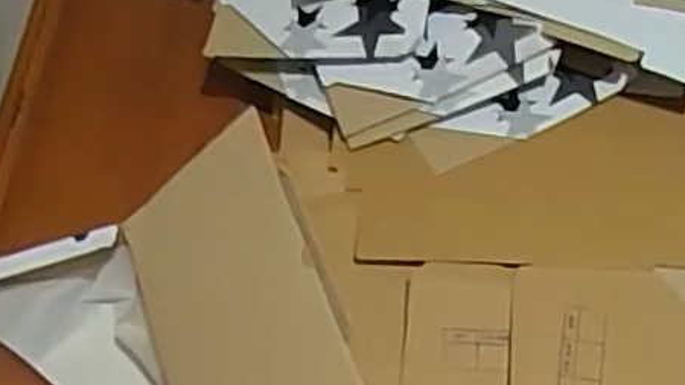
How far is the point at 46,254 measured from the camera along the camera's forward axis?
689 mm

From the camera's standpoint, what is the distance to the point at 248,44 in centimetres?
79.8

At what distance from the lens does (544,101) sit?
787 mm

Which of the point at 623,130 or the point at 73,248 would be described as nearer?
the point at 73,248

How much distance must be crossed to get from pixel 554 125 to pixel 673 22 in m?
0.129

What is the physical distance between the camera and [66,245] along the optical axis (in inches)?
27.24

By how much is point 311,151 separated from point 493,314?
222mm

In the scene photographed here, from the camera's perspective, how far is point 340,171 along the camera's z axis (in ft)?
2.513

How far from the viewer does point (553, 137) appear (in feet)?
2.501

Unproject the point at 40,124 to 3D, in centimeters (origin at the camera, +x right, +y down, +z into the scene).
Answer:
(-28.5, -6.5, 88.4)

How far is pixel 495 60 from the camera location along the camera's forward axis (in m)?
0.756

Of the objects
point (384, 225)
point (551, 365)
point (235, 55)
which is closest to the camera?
point (551, 365)

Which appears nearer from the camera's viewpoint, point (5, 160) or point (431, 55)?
point (431, 55)

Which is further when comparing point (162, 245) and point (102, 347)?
point (102, 347)

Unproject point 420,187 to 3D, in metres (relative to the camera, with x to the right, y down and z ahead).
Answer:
(0.065, -0.004, 0.743)

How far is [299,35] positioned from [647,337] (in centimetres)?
38.3

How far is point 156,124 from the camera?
0.938 meters

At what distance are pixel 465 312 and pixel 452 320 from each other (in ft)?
0.036

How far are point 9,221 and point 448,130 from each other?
44.1 cm

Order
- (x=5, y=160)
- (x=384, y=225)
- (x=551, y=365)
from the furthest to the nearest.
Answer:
(x=5, y=160) → (x=384, y=225) → (x=551, y=365)

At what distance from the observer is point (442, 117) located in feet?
2.526

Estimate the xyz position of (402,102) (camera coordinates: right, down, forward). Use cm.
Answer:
(5.2, -7.7, 76.9)

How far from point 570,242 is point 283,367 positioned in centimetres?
25.6
